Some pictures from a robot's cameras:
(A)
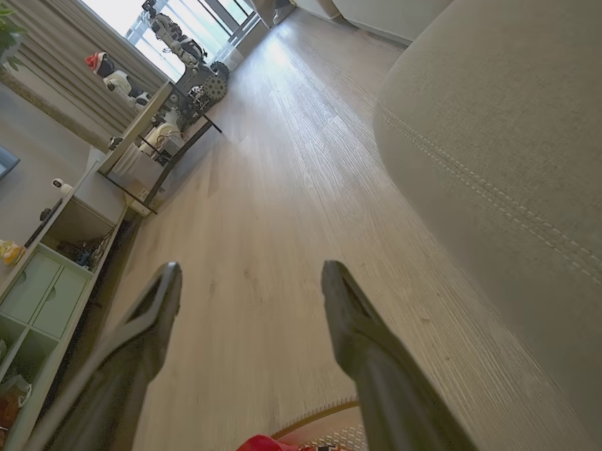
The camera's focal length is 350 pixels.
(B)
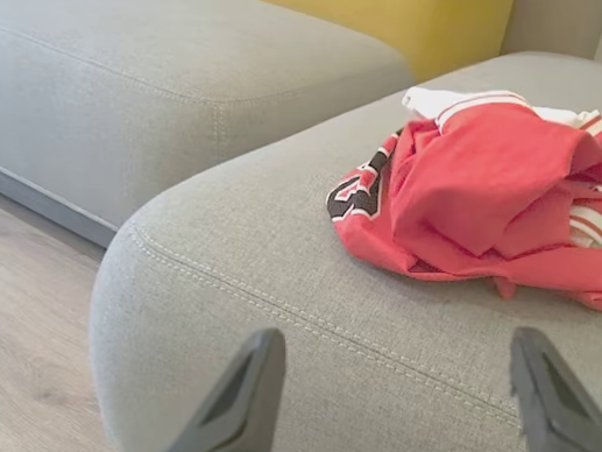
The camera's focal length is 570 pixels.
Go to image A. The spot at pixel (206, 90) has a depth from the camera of 2.9 meters.
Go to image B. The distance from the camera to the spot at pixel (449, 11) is 1.0 meters.
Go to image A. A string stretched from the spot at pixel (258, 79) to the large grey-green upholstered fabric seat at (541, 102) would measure 2.3 meters.
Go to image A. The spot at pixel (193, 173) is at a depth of 2.1 meters.
